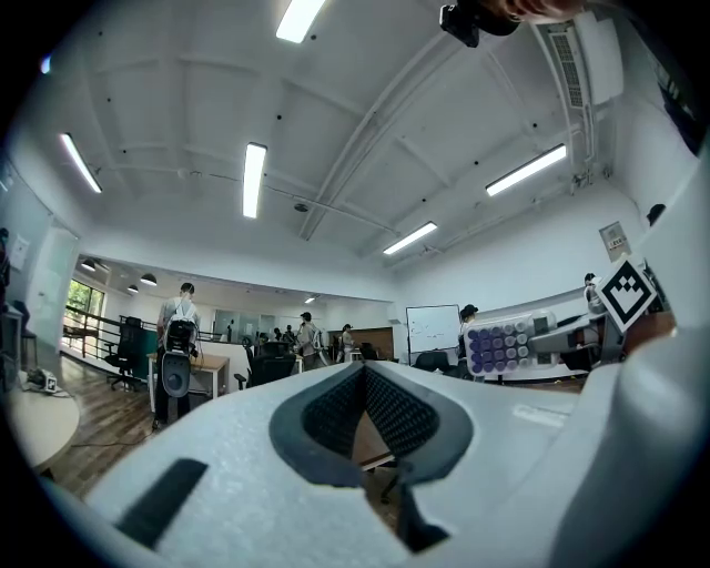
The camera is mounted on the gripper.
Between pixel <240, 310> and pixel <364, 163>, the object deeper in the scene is pixel <240, 310>.
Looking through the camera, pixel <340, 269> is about 13.0 feet away.
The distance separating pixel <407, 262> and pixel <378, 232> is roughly 4.3 feet.
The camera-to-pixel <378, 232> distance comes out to 12.0 feet.
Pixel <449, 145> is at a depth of 5.5 feet.
